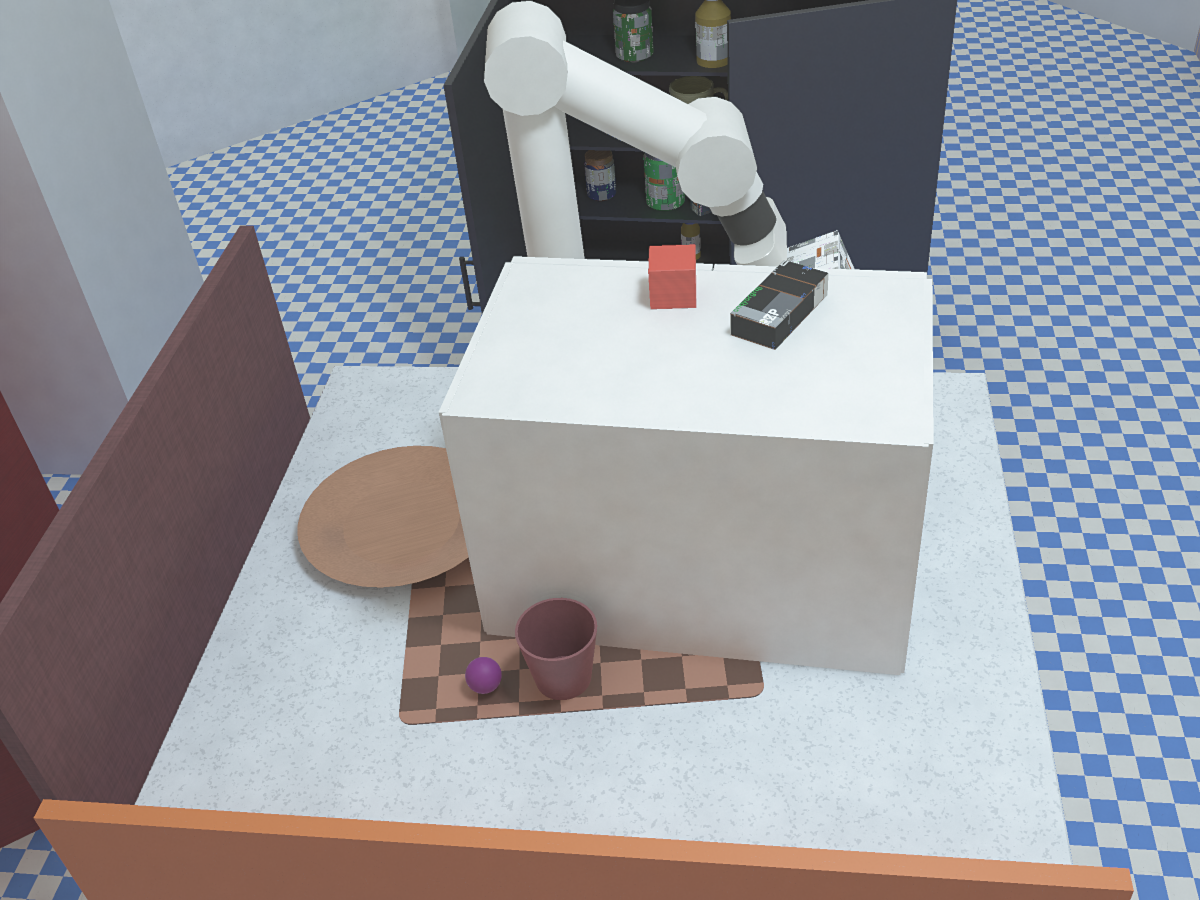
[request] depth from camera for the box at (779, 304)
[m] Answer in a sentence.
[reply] Relative to the camera, the box at (779, 304) sits at a depth of 1.28 m.
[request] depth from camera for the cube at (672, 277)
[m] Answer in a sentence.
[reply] The distance between the camera and the cube at (672, 277) comes out to 1.31 m.
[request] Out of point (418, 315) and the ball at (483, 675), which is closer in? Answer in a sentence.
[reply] Between point (418, 315) and the ball at (483, 675), the one more in the foreground is the ball at (483, 675).
